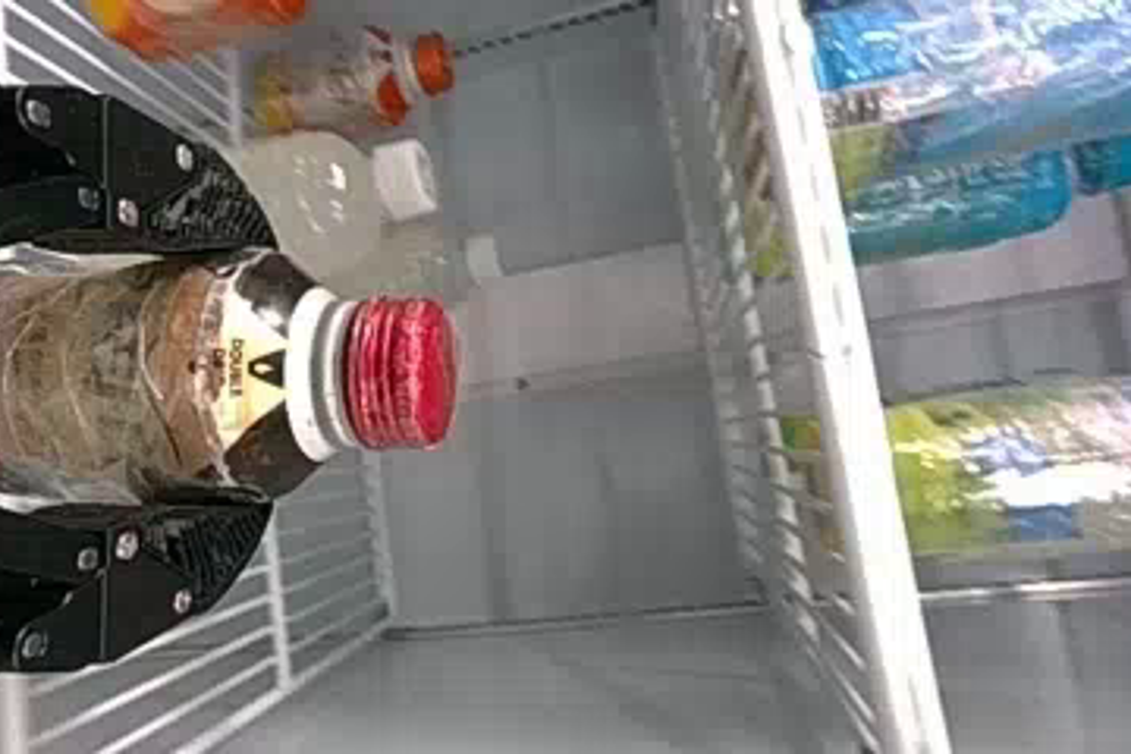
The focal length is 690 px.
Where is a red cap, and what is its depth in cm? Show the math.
Position in the image: (400, 340)
Edge pixels: (402, 300), (402, 447)
Size in the image = 447 - 300 = 147 px
Actual size ≈ 3.5 cm
Depth = focal length · actual size / size in the image = 690 · 3.5 / 147 = 16.4 cm
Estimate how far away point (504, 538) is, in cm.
56.2
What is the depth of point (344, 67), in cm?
43.0
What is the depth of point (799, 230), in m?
0.18
